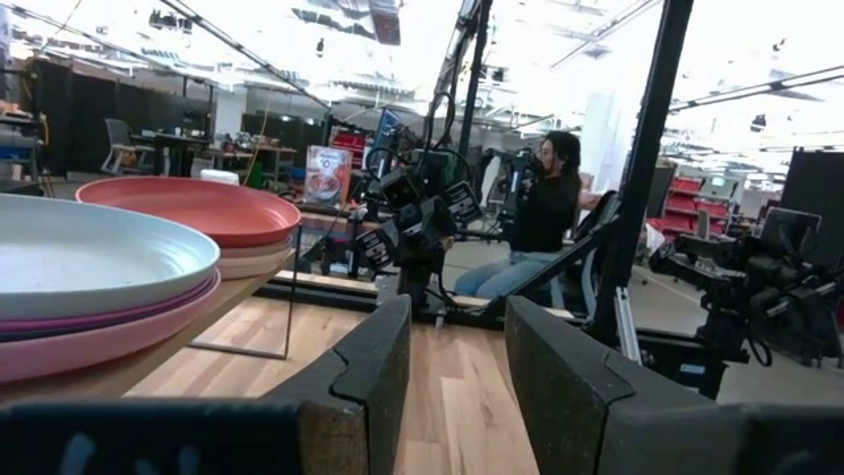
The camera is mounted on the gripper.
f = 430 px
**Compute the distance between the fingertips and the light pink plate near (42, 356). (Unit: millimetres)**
181 millimeters from the fingertips.

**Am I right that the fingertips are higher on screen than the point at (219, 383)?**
Yes.

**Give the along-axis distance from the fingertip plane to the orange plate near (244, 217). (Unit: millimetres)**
Roughly 360 millimeters.

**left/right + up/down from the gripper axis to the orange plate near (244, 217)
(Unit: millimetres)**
The gripper should go 213 millimeters left and 82 millimeters down.

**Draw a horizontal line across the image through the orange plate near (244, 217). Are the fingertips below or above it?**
In the image, the fingertips are below the orange plate near (244, 217).

